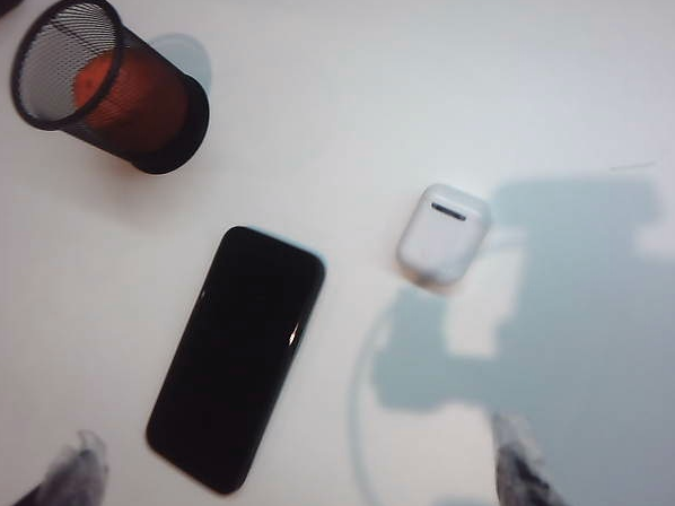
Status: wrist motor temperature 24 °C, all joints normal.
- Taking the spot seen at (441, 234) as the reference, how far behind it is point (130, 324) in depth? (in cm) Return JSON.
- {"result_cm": 9.2}
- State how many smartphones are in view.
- There is one smartphone in view.
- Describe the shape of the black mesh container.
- The black mesh container is cylindrical.
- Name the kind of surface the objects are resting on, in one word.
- Table
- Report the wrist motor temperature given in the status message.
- 24 °C
